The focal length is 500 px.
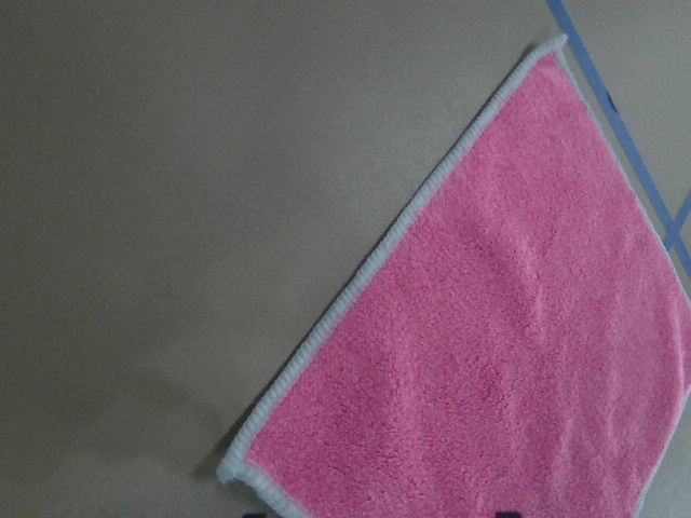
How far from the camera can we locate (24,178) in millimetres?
143

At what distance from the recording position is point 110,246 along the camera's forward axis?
6.08 inches

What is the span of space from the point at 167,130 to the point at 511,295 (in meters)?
0.163

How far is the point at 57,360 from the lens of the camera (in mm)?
148

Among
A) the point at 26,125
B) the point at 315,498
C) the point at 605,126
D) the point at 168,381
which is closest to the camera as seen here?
the point at 26,125

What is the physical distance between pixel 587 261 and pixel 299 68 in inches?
7.05

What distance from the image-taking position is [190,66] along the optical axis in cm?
16.4

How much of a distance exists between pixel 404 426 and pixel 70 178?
0.150 metres

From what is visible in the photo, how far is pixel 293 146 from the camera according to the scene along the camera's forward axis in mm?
183

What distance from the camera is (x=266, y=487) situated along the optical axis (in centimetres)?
17.8

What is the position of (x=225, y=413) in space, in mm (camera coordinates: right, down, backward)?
(-42, 53, -174)

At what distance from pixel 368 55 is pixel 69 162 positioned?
11.6 cm

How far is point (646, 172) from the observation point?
29.4 cm

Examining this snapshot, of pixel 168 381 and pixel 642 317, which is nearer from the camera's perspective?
pixel 168 381

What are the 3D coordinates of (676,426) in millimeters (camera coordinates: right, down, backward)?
(212, 106, -320)

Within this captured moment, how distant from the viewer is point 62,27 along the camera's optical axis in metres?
0.146

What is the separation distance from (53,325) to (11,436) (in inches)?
1.31

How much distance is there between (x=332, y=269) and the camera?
193mm

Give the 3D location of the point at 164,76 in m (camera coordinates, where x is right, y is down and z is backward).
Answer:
(-0.058, -0.059, -0.160)

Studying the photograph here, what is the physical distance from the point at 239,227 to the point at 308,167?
0.114ft

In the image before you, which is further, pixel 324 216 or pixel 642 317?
pixel 642 317

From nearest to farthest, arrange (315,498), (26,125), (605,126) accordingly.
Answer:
(26,125)
(315,498)
(605,126)

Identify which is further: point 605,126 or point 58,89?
point 605,126
